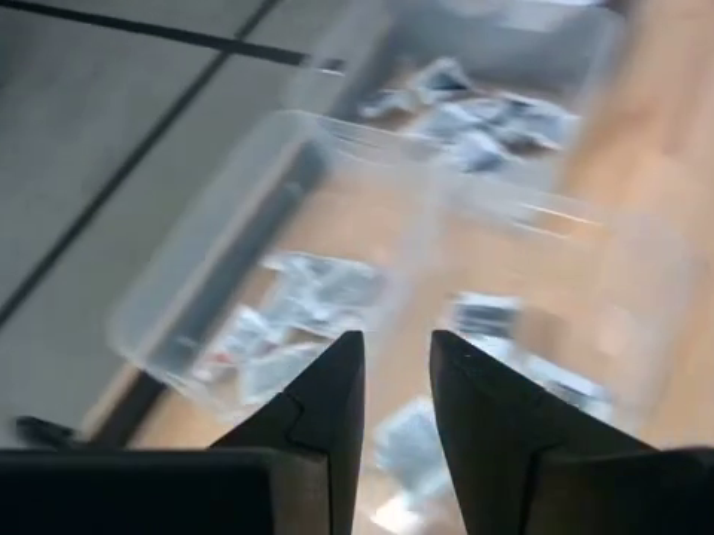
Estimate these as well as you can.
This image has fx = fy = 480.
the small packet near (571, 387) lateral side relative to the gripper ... right
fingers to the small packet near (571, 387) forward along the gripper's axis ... 13.8cm
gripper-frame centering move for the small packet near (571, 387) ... 11.3cm to the right / 10.0cm down
